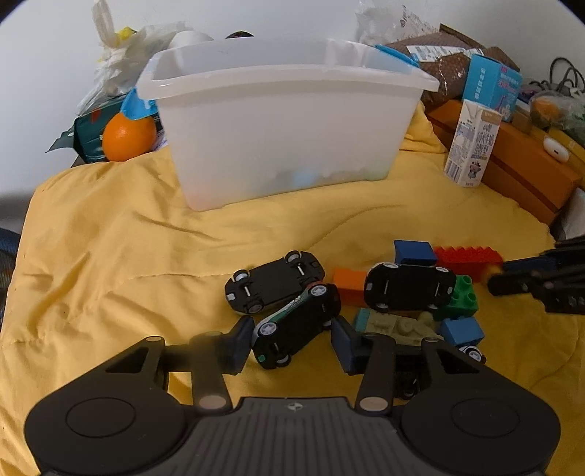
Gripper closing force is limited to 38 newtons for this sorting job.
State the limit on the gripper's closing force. The closing force is limited to 38 newtons.
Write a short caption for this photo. A robot gripper reaches into a pile of small colorful blocks and black parts in front of a bin.
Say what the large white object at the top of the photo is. It is a white plastic bin.
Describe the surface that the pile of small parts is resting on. The parts are resting on a wrinkled yellow cloth.
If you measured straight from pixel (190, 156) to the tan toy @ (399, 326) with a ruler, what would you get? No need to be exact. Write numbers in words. Two hundred millimetres.
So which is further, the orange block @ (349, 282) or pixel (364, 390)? The orange block @ (349, 282).
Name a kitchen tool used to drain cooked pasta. A colander
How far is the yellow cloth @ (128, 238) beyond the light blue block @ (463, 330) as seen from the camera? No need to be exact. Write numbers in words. Sixty millimetres.
